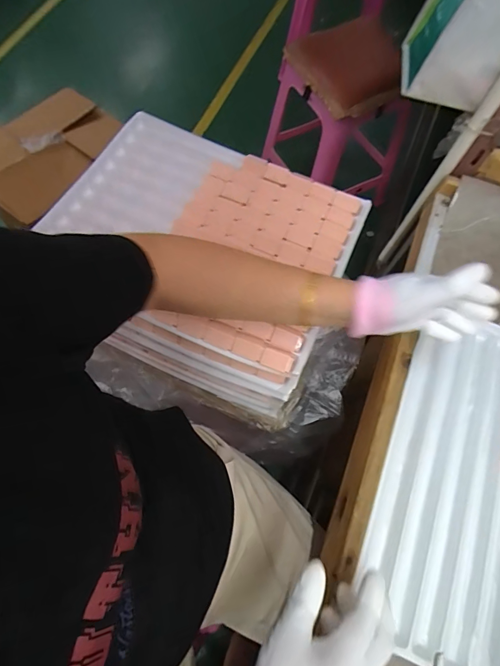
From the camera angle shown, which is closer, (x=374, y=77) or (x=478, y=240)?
(x=478, y=240)

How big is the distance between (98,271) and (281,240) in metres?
0.256

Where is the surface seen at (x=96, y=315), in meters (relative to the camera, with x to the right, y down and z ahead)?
(-0.157, -0.018, 0.379)

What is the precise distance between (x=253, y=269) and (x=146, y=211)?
27.3 cm

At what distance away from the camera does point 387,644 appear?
0.300 meters

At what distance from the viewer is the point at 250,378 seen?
498mm

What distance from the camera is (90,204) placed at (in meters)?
0.540

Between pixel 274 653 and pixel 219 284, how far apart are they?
30.1cm

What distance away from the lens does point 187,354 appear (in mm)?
526

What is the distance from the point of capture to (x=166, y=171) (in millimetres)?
569

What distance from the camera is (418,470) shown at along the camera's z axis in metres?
0.440

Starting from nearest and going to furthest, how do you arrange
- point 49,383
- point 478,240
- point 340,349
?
point 49,383 < point 478,240 < point 340,349

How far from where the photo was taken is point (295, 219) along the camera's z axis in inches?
20.55

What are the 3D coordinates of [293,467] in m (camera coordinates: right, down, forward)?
(0.109, 0.339, 0.946)

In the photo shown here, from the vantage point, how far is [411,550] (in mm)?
412

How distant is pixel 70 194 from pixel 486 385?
0.624 meters

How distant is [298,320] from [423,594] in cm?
31.7

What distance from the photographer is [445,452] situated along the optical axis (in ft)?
1.468

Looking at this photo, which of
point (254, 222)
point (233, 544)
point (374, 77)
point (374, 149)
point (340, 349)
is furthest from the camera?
point (374, 149)

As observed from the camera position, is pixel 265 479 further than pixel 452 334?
Yes

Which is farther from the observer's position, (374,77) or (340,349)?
(374,77)

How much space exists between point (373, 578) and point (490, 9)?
593 mm

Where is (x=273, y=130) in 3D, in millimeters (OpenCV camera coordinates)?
(83, -717, 1315)
